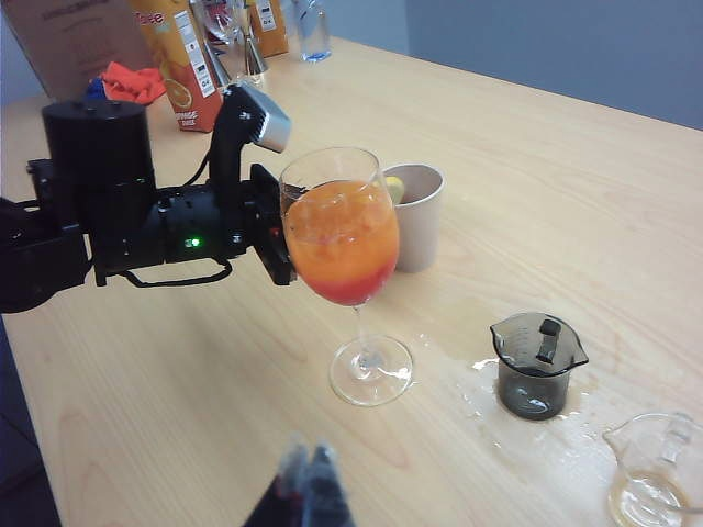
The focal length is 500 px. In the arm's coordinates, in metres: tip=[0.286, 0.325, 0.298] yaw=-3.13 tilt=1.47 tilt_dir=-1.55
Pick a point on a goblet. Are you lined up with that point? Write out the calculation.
Goblet: at (343, 235)
Where the gripper would land if it went straight down: below the image
Offset right in the image ≈ -0.013 m
Offset up in the image ≈ 0.187 m
Image right, in the arm's axes = (cos(yaw), sin(yaw)) = (cos(-3.13), sin(-3.13)) = (-1.000, -0.012)
Image up, in the arm's axes = (-sin(yaw), cos(yaw)) = (0.012, -1.000)
Move = offset right * image right + offset up * image up = -0.013 * (-1.000, -0.012) + 0.187 * (0.012, -1.000) = (0.015, -0.187) m
Target = tip + move = (0.286, 0.325) + (0.015, -0.187) = (0.301, 0.138) m
Distance to move = sqrt(0.015^2 + (-0.187)^2) = 0.188 m
Lined up (within 0.02 m)? 0.188 >= 0.02, so no
